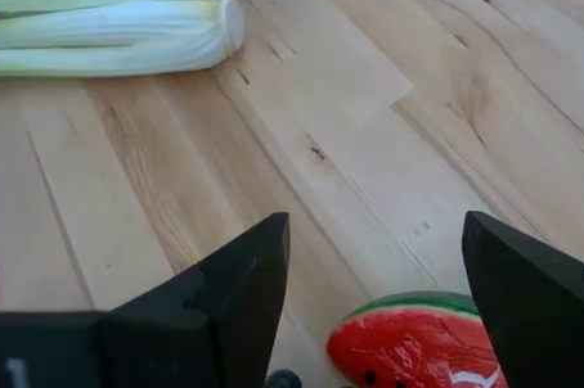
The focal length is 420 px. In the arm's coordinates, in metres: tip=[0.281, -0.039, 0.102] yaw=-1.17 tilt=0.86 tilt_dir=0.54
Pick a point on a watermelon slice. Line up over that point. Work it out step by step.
Watermelon slice: at (418, 343)
Going straight down, the gripper lands at: (397, 290)
Error right in the picture ≈ 0.008 m
Error up in the picture ≈ -0.022 m
Picture right, in the arm's axes = (cos(yaw), sin(yaw)) = (cos(-1.17), sin(-1.17)) = (0.390, -0.921)
Picture up, in the arm's axes = (-sin(yaw), cos(yaw)) = (0.921, 0.390)
Move = error right × picture right + error up × picture up = 0.008 × (0.390, -0.921) + (-0.022) × (0.921, 0.390) = (-0.017, -0.016) m
Target = tip + move = (0.281, -0.039) + (-0.017, -0.016) = (0.264, -0.055) m
Distance to move = √((-0.017)² + (-0.016)²) = 0.023 m
Lined up to begin with (within 0.02 m)? 0.023 ≥ 0.02, so no
